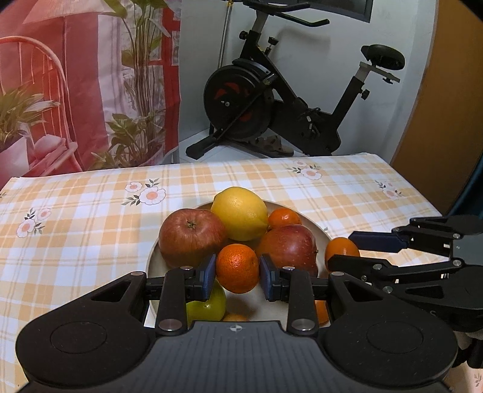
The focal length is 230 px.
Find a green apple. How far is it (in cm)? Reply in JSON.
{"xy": [213, 309], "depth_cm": 15.6}
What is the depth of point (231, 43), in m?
1.253
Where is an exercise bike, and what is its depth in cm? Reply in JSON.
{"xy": [242, 107], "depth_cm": 118.4}
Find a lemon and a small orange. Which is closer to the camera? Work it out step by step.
Lemon: pixel (240, 209), depth ~ 22.4 cm
Small orange: pixel (237, 262), depth ~ 14.3 cm
Depths: 14.3 < 22.4
Closer: small orange
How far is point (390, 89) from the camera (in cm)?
90.3
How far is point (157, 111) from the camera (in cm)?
75.7
